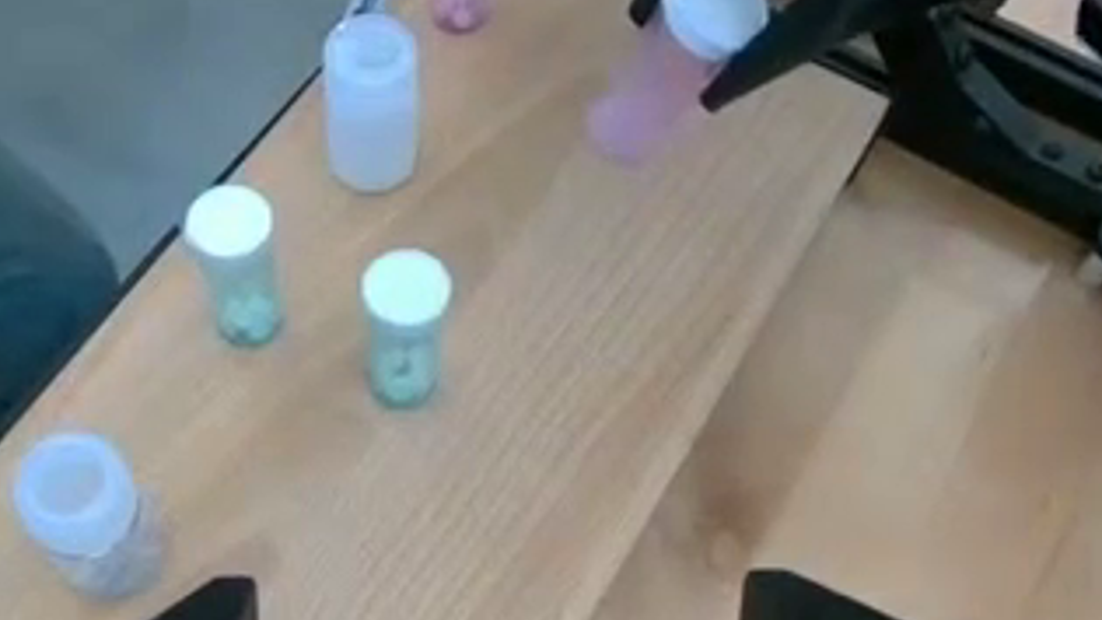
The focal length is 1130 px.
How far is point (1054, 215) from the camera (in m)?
0.475
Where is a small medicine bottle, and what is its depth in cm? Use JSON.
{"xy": [82, 506], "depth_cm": 30.8}
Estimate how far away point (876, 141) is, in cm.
49.5
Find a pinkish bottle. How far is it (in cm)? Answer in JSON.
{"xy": [711, 15], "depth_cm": 28.3}
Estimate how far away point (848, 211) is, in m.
0.480
